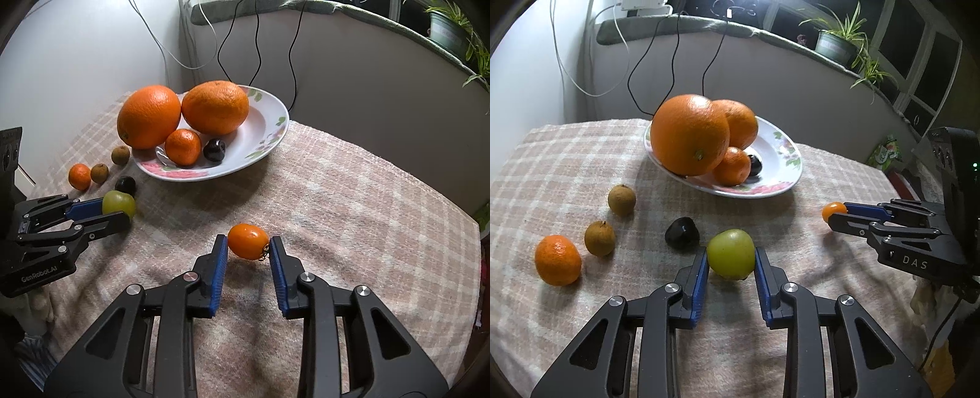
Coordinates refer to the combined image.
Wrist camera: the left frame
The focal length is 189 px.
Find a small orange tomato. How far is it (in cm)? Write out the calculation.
Location: (249, 240)
Edge pixels: (246, 259), (249, 224)
Span in pixels = √((249 - 246)² + (259 - 224)²) = 35 px
Actual span ≈ 2.4 cm
Distance from the camera = focal length × actual span / span in pixels = 189 × 2.4 / 35 = 13.0 cm
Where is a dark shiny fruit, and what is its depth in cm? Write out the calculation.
Location: (214, 150)
Edge pixels: (209, 160), (220, 139)
Span in pixels = √((220 - 209)² + (160 - 139)²) = 24 px
Actual span ≈ 2.3 cm
Distance from the camera = focal length × actual span / span in pixels = 189 × 2.3 / 24 = 18.1 cm
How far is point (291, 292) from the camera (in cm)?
7.1
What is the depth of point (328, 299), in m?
0.062
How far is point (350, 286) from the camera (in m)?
0.116
